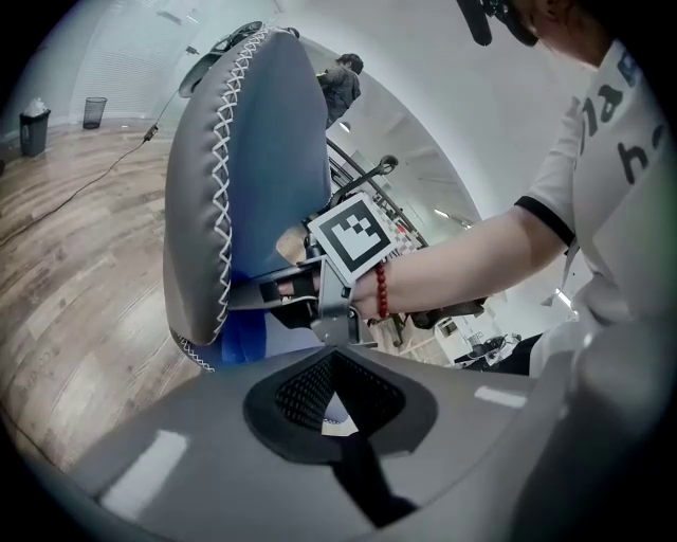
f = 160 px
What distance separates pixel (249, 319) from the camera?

0.174 metres

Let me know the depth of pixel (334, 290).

0.143 metres

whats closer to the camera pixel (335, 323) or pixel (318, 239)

pixel (318, 239)

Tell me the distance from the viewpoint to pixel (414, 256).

0.170 metres

